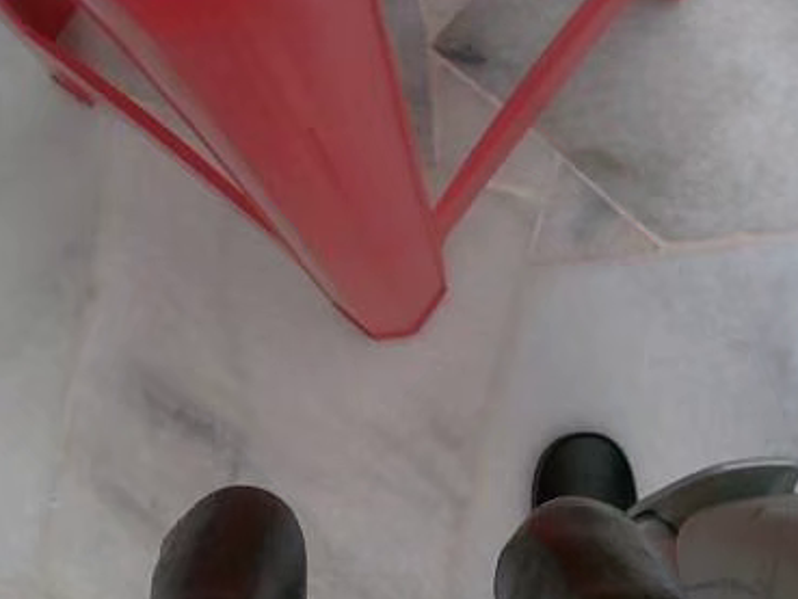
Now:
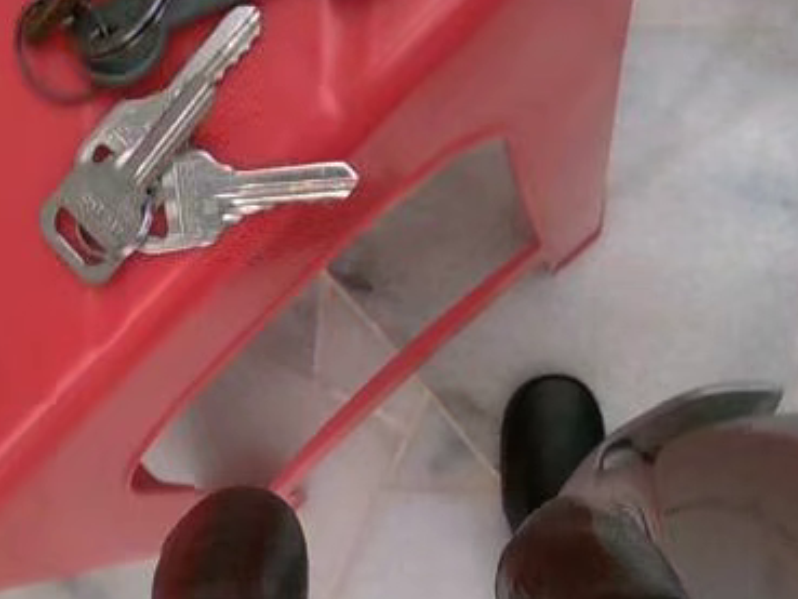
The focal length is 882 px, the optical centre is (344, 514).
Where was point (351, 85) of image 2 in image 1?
out of view
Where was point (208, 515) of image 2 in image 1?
on the gripper
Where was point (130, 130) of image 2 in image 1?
out of view
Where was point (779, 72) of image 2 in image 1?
out of view
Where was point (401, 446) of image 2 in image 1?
[539, 219]
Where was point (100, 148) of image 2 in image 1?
out of view
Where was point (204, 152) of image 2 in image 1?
out of view
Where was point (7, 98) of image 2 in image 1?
out of view
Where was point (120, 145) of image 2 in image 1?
out of view
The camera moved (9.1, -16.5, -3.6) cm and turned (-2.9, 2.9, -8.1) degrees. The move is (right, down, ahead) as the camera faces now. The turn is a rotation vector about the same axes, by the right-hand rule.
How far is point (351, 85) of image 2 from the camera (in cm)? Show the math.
In image 1: out of view, so can't triangulate
Depth by eye: about 17.2 cm
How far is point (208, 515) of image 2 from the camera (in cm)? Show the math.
In image 1: it moves with the camera, so can't triangulate
Depth by eye: about 10.4 cm
